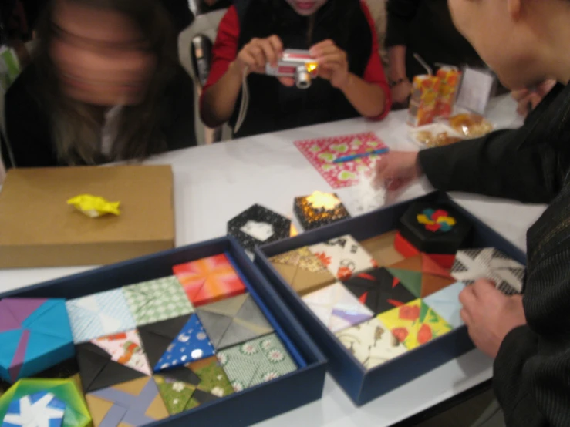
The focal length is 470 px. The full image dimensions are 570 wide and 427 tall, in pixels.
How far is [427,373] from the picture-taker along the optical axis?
29.4 inches

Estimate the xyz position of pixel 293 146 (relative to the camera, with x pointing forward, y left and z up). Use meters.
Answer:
(1.29, -0.02, 0.19)

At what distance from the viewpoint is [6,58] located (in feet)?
3.77

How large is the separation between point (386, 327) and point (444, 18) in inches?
53.4

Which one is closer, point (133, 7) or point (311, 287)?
point (311, 287)

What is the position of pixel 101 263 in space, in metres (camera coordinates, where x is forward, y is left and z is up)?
(0.88, 0.35, -0.09)

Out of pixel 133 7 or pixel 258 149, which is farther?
pixel 258 149

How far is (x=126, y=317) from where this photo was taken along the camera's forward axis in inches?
30.2

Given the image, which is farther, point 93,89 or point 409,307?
point 93,89

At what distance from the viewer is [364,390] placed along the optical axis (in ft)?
2.20

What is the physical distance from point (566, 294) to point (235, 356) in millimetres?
467

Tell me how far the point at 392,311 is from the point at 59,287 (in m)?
0.57

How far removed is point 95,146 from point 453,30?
1.29 metres

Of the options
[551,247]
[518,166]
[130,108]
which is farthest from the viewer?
[130,108]

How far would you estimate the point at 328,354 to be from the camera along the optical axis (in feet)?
2.37

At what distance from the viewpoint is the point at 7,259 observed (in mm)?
859

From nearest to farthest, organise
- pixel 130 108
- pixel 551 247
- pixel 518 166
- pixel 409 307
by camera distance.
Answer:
1. pixel 551 247
2. pixel 409 307
3. pixel 518 166
4. pixel 130 108

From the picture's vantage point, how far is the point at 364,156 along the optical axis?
1.24 m

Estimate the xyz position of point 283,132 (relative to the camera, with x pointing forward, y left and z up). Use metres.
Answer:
(1.35, 0.00, 0.24)

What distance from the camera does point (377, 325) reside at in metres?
0.77

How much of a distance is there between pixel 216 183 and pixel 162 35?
41 cm

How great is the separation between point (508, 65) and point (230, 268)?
555 mm

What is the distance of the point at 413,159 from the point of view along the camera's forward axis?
110cm
